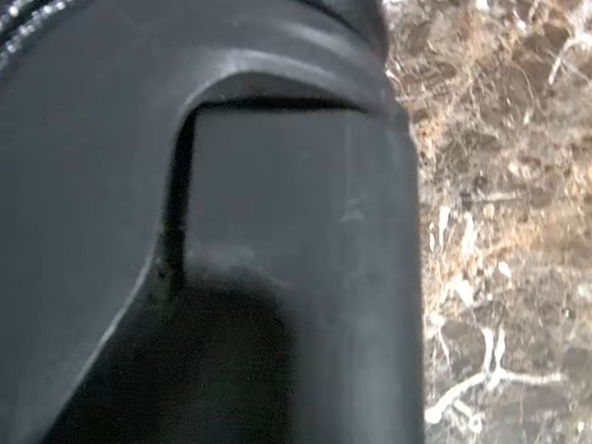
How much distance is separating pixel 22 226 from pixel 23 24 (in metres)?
0.028

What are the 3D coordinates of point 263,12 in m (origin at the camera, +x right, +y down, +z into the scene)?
(-0.005, -0.031, 0.076)

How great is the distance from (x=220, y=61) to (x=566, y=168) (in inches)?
12.49

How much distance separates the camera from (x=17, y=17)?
0.240ft

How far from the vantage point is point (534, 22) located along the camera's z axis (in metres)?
0.342

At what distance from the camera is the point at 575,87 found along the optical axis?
33.5 centimetres

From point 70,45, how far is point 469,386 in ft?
0.907

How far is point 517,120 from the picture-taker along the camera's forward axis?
12.78 inches

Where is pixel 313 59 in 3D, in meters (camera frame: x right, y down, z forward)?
(0.003, -0.024, 0.075)

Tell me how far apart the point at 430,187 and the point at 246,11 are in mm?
252

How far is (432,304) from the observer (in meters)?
0.293

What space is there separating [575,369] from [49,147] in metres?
0.319

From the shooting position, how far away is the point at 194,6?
7.4 cm

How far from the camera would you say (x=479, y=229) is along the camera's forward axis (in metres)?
0.306

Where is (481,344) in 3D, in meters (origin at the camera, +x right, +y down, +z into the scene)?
(0.113, 0.069, 0.290)

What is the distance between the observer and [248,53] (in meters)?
0.073

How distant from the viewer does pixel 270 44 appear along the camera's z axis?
74mm

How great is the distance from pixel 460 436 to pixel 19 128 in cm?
27.8
